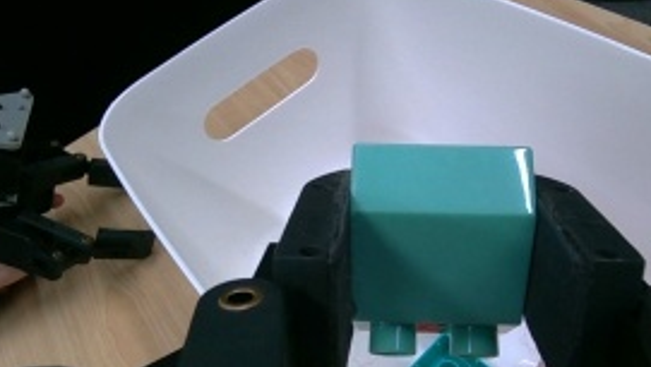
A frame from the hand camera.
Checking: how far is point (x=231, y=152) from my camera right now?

approx. 33.2 cm

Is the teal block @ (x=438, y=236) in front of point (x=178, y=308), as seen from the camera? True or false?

true

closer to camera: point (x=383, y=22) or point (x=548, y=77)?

point (x=548, y=77)

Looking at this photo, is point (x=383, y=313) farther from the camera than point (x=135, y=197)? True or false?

false

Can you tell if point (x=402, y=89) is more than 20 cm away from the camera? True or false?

true

